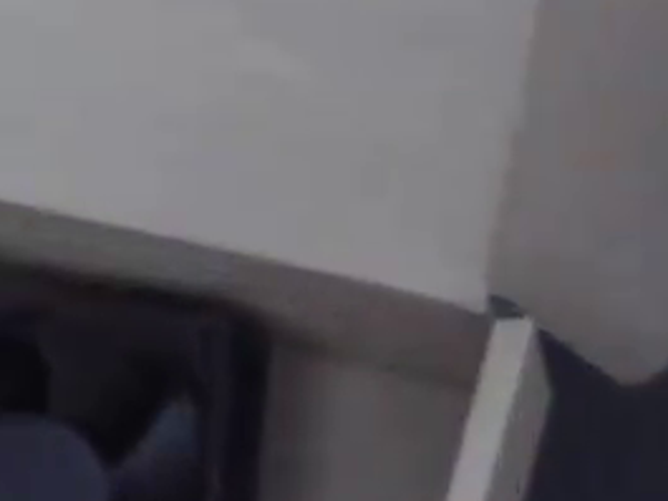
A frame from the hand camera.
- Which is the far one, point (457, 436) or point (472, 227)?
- point (457, 436)
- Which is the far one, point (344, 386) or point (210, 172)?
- point (344, 386)
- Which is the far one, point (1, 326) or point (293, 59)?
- point (1, 326)
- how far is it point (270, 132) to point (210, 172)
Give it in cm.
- 1.3 centimetres
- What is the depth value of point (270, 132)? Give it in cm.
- 23.7 centimetres
